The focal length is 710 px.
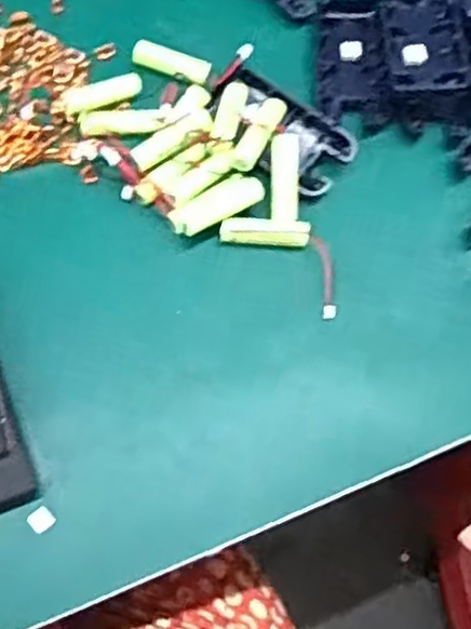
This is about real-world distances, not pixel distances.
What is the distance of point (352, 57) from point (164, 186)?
159 mm

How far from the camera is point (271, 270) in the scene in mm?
426

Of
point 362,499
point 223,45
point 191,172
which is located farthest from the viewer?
point 362,499

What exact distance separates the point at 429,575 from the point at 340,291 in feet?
2.52

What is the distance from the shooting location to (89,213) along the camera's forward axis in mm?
427

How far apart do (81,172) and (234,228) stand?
3.99 inches

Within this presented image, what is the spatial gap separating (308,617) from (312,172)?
0.81 metres

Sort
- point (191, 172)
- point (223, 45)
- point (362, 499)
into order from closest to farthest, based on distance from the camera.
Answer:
1. point (191, 172)
2. point (223, 45)
3. point (362, 499)

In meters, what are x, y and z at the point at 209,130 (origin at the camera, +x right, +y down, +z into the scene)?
(-0.017, -0.110, 0.431)

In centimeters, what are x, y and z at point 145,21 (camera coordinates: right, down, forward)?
(-6.2, -19.7, 47.7)

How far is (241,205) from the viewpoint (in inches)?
16.87

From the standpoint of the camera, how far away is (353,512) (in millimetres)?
1081

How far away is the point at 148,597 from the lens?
0.51 metres

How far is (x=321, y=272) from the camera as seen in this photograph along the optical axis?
1.396 ft

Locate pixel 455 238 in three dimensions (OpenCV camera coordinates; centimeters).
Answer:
(12.8, -4.5, 44.9)

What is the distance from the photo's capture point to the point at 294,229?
42.6 centimetres

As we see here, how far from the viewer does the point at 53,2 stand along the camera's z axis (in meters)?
0.47

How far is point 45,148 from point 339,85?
19.1 centimetres

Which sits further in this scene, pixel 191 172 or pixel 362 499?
pixel 362 499

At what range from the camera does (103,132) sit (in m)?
0.44

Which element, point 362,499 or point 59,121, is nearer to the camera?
point 59,121
